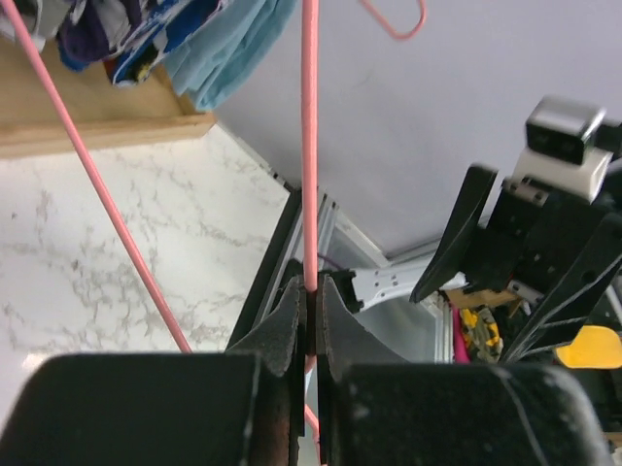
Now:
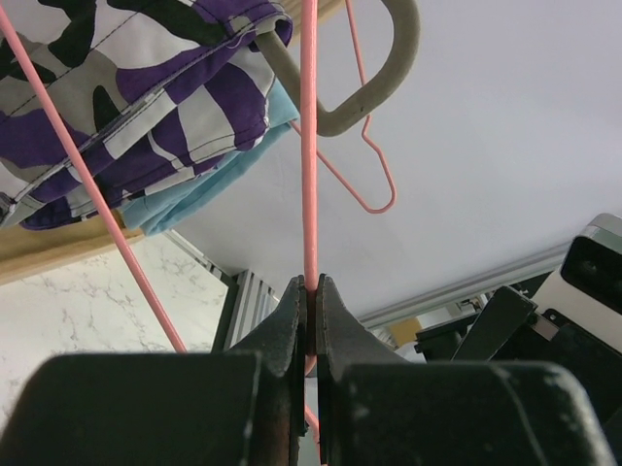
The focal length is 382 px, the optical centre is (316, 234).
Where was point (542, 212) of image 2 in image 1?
out of view
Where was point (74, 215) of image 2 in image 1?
[111, 47]
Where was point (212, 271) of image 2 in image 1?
[275, 178]
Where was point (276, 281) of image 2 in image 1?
[340, 195]
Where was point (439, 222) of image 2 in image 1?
[517, 118]
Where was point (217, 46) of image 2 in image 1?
out of view
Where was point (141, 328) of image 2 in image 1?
[200, 210]
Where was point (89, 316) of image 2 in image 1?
[153, 190]
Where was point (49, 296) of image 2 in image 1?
[119, 166]
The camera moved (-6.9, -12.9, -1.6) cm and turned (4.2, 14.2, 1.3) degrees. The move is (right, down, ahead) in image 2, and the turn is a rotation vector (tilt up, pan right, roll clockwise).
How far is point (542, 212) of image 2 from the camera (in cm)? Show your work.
Same point in image 1: out of view, so can't triangulate
Estimated depth ≈ 70.8 cm
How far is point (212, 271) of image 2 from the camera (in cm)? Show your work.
Same point in image 1: (275, 178)
Lens distortion: small
Corrected for the turn = (275, 178) rotated by (-4.2, -14.2, -1.3) degrees = (174, 206)
Parallax in y = 206 − 271 = -65 px
Pixels from centre = 206 − 234 = -28 px
Depth = (focal length × move down − pixels from centre × move ahead) / parallax = (382 × (-12.9) − (-28) × (-1.6)) / (-65) = (-4927.8 − 44.8) / (-65) = -4972.6 / (-65) = 76.5 cm
